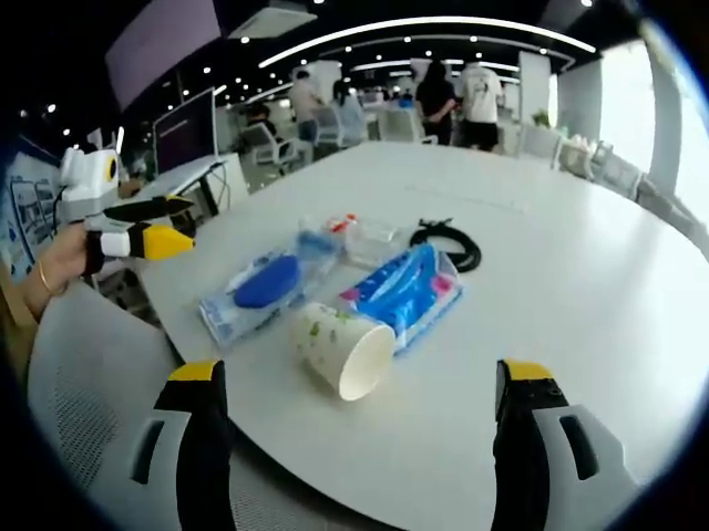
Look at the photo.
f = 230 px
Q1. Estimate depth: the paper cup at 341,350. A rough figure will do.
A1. approximately 16 cm

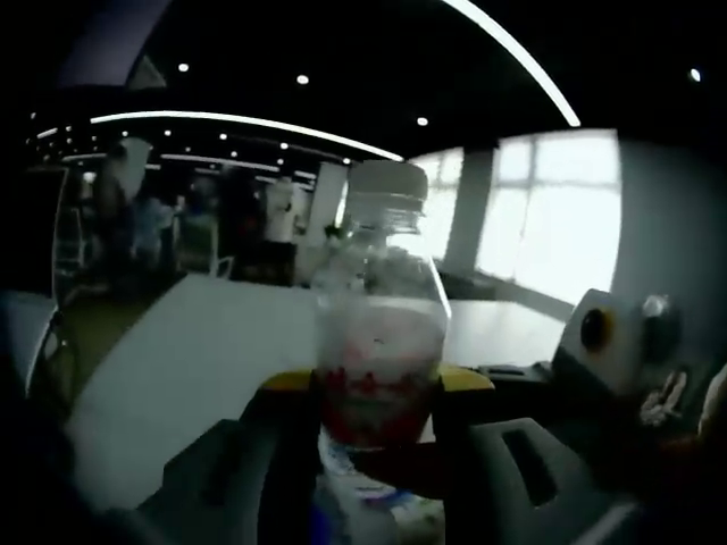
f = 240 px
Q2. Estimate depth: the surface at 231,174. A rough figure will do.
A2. approximately 236 cm

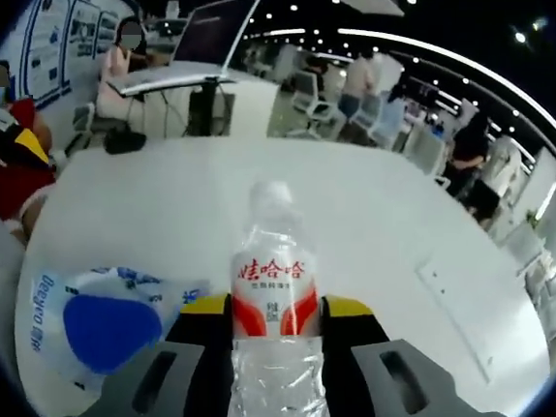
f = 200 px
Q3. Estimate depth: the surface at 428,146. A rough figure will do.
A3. approximately 161 cm

